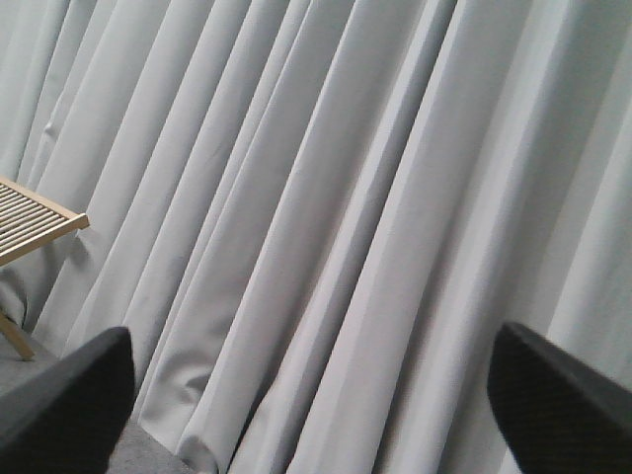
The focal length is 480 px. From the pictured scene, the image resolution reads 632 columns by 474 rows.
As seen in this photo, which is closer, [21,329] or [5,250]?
[5,250]

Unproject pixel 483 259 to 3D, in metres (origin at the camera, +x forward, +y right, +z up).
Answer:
(0.561, 0.190, -0.038)

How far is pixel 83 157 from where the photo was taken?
40.13 inches

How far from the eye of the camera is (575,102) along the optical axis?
1.903ft

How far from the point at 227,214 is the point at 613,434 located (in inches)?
28.12

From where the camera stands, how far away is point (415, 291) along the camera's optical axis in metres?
0.615

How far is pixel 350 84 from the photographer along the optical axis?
70.3cm

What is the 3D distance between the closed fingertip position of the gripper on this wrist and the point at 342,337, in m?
0.525

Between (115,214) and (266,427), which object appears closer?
(266,427)

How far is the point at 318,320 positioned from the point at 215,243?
0.220 metres

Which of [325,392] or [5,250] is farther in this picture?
[5,250]

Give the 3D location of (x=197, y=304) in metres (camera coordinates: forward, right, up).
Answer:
(0.762, -0.193, -0.123)

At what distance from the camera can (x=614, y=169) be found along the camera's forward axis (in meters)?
0.511

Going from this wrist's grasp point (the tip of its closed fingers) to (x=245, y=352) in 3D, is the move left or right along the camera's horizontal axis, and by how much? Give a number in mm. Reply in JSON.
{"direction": "left", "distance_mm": 107}

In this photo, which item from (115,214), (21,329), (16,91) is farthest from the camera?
(16,91)

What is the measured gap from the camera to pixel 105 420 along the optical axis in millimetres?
98

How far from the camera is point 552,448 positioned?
91 mm

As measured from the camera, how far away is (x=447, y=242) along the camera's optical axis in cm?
63.3

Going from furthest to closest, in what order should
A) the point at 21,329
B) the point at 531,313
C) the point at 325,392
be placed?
the point at 21,329 > the point at 325,392 > the point at 531,313

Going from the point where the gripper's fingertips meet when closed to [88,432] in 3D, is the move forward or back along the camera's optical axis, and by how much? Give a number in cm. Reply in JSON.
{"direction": "back", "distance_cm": 2.6}

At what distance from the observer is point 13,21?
1204mm

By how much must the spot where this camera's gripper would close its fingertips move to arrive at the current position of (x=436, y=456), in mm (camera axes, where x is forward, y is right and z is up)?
(428, 131, -226)

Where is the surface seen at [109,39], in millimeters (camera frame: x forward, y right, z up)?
(1026, -443, 393)

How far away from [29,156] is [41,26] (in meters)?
0.314

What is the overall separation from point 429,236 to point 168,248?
450mm

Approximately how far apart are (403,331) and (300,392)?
0.163 m

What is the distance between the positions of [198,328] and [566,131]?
0.585 meters
